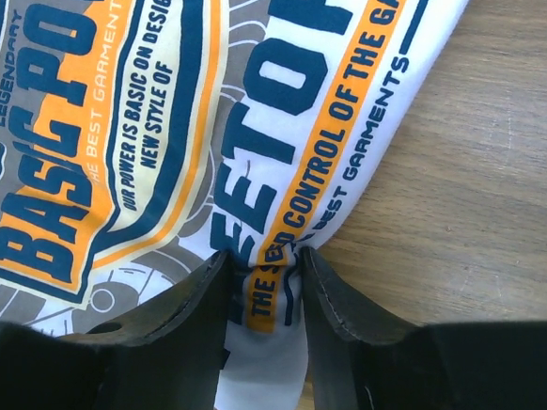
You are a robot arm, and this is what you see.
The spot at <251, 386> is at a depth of 5.9 inches.
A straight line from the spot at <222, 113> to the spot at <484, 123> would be 3.5 inches long.
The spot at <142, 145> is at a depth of 5.3 inches.
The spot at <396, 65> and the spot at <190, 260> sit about 3.9 inches from each other.
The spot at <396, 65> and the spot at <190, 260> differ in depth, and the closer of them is the spot at <396, 65>.
